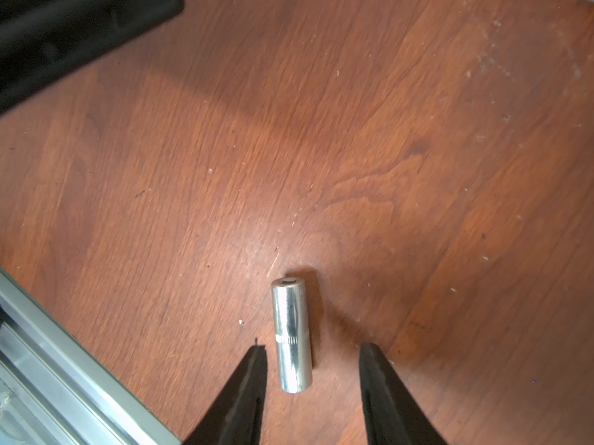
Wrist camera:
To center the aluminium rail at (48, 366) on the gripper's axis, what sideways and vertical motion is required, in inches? 8.0 inches to the left, 3.5 inches down
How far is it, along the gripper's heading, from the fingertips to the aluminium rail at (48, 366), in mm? 57 millimeters
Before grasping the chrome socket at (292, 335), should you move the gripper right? no
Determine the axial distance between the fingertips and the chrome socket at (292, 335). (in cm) 2.0 centimeters
